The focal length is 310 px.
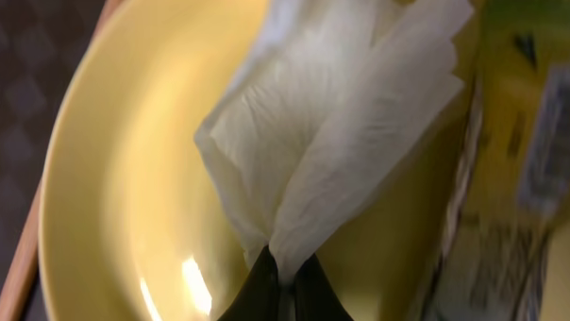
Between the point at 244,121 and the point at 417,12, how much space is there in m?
0.06

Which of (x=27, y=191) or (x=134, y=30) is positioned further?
(x=27, y=191)

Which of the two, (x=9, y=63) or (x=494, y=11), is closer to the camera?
(x=494, y=11)

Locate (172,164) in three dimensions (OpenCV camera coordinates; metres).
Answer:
(-0.037, 0.001, 0.101)

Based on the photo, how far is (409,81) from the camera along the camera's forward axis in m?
0.09

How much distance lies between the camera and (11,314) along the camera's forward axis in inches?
4.22

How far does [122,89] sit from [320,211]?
68 mm

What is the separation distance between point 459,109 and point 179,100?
86 mm

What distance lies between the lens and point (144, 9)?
8.3cm

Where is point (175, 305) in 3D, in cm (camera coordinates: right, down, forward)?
(-3.7, 4.9, 10.3)

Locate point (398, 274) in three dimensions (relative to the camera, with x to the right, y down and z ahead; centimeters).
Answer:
(3.7, 3.7, 9.8)

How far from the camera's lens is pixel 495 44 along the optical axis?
8.4 centimetres

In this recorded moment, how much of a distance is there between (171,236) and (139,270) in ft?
0.05

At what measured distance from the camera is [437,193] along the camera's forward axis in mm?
96

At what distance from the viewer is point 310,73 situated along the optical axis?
9.4 cm

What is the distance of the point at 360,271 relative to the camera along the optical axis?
0.10 meters

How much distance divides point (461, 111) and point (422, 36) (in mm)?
25

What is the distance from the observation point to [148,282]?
10.2 centimetres

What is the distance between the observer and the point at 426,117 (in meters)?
0.09

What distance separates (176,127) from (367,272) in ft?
0.26
